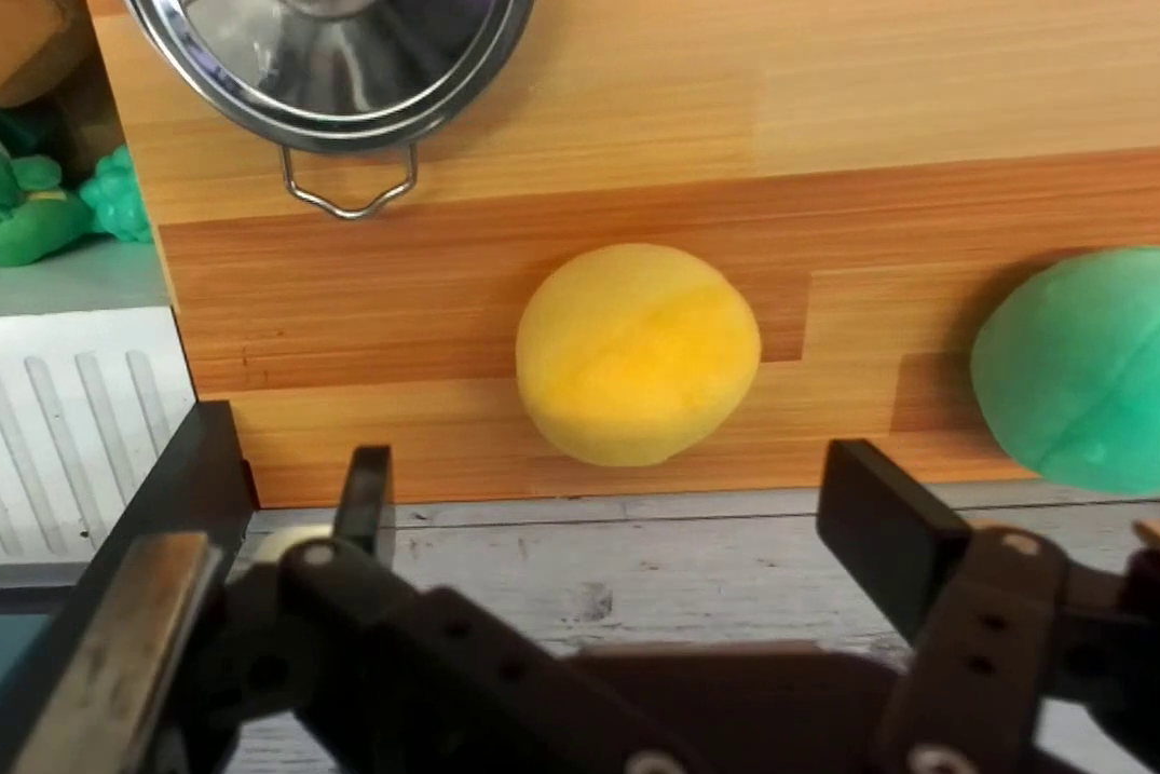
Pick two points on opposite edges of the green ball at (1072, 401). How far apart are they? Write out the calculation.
True size ≈ 6.0 cm
Edges: (1072, 259), (1072, 485)
Apparent size = 485 − 259 = 226 px
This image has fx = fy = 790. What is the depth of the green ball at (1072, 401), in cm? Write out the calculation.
Depth = focal length × true size ÷ apparent size = 790 × 6.0 ÷ 226 = 21.0 cm
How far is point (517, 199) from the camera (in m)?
0.228
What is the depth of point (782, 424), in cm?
25.6
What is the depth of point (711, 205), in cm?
22.5
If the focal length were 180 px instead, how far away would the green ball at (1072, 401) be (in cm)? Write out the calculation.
Depth = focal length × true size ÷ apparent size = 180 × 6.0 ÷ 226 = 4.8 cm
